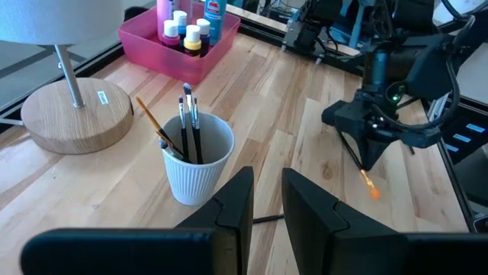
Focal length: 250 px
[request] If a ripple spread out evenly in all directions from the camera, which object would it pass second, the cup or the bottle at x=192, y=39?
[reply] The bottle.
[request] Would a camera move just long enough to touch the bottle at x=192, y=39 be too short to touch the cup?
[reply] No.
